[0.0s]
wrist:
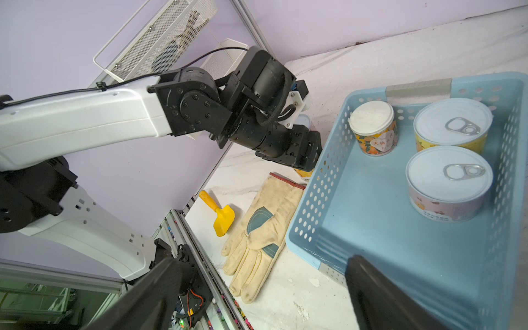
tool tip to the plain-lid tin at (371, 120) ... 0.306 metres.
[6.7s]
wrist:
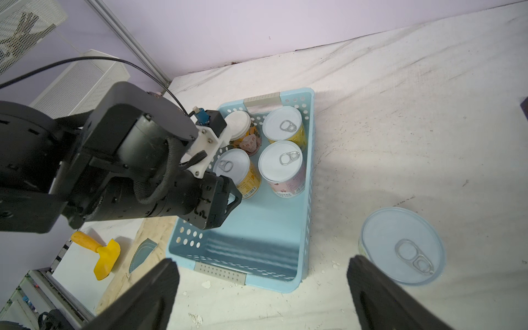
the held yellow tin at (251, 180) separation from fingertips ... 0.249 metres.
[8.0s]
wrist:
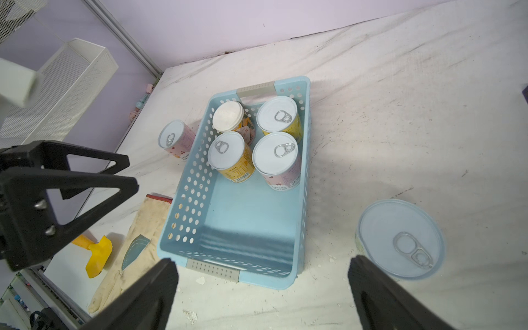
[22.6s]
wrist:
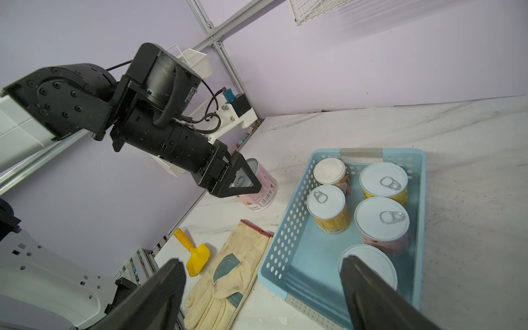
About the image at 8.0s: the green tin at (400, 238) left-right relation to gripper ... Right.
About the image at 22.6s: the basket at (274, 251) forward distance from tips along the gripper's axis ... 0.176 metres.
